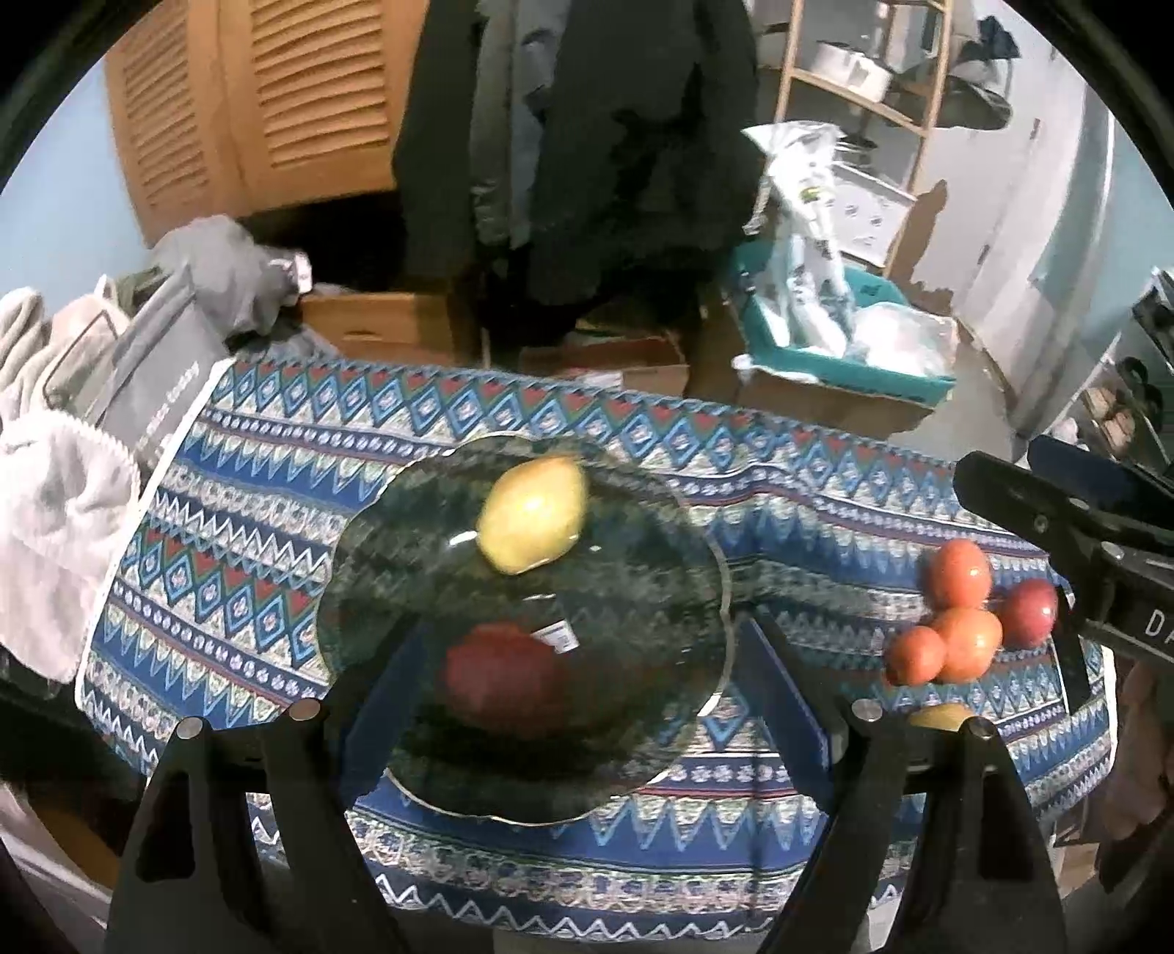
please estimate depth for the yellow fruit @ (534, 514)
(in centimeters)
Roughly 26.4 centimeters.
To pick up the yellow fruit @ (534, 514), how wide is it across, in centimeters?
The yellow fruit @ (534, 514): about 7.5 centimeters.
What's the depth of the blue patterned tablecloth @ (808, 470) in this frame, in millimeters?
Its depth is about 339 millimeters.
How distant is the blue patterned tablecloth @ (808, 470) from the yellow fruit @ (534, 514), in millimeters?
About 229 millimeters, straight-line.
